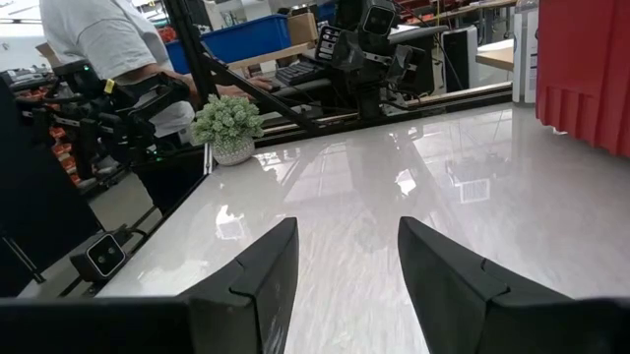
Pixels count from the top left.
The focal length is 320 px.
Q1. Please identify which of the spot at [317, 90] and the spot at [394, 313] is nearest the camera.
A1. the spot at [394, 313]

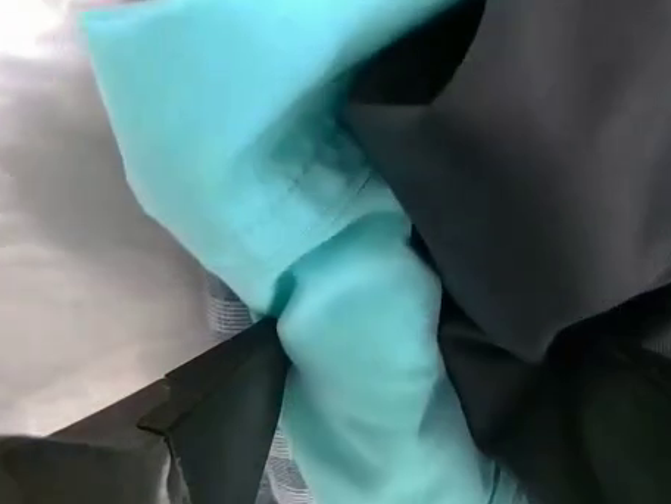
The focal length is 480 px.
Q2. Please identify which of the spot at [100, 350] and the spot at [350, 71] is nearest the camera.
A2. the spot at [350, 71]

